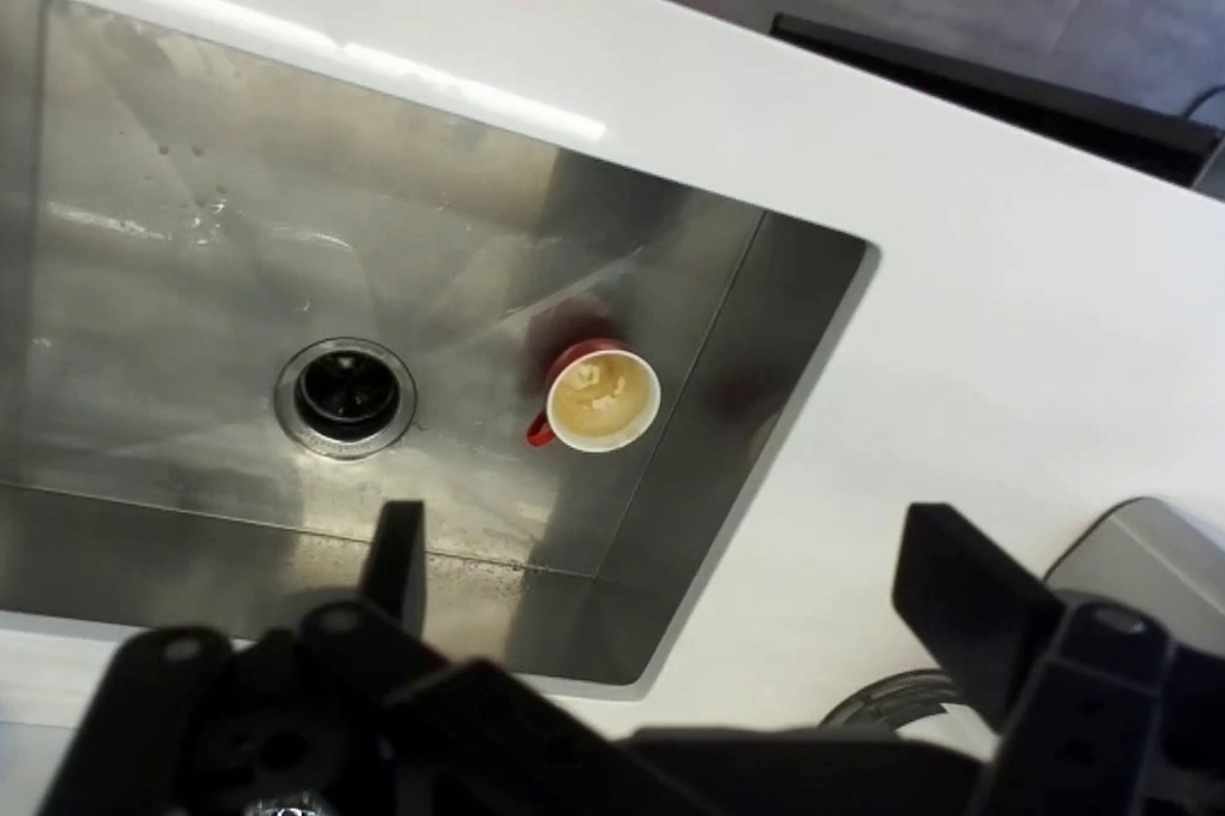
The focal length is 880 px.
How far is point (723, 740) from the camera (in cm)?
9.6
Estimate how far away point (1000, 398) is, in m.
0.62
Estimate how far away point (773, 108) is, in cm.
49.2
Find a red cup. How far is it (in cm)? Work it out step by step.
Position in the image: (604, 398)
Opposite edges: (547, 384), (655, 416)
Span in pixels = sqrt((655 - 547)**2 + (416 - 384)**2) = 113 px
Physical span ~ 9.4 cm
Depth = focal length * physical span / span in pixels = 880 * 9.4 / 113 = 73.2 cm
